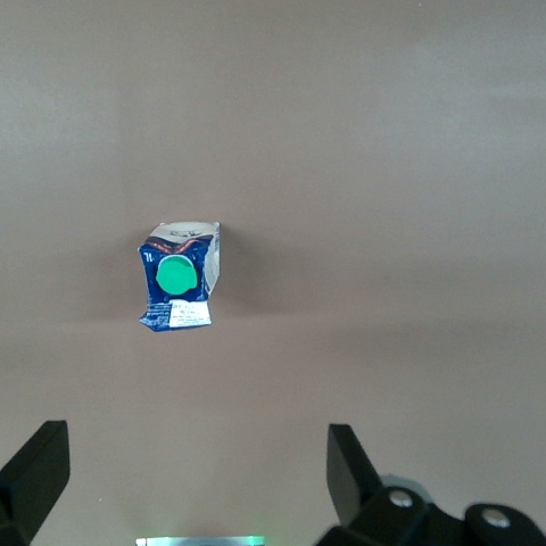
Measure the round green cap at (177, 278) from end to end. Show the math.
Physical size ≈ 3.4 cm
Endpoints: (166, 256), (184, 292)
Apparent size = √((184 - 166)² + (292 - 256)²) = 40 px
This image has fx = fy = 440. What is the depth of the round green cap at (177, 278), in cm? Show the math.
Distance = focal length · physical size / apparent size = 440 · 3.4 / 40 = 37.4 cm
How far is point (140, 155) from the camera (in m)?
0.538
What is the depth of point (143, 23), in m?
0.506
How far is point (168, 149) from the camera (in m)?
0.537
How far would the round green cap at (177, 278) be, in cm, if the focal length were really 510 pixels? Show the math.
Distance = focal length · physical size / apparent size = 510 · 3.4 / 40 = 43.4 cm
